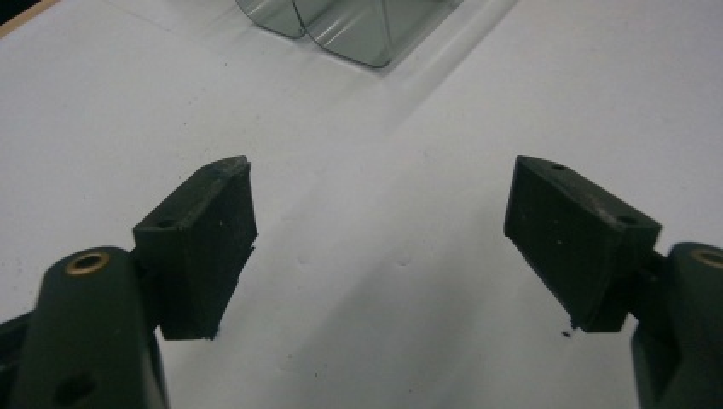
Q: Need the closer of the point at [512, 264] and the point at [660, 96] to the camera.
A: the point at [512, 264]
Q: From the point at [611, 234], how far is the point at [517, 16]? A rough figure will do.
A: about 15 centimetres
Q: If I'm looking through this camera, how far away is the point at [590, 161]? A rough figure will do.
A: about 13 centimetres
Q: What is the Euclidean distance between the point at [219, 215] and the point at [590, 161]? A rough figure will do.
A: about 13 centimetres
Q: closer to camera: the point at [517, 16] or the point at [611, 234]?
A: the point at [611, 234]
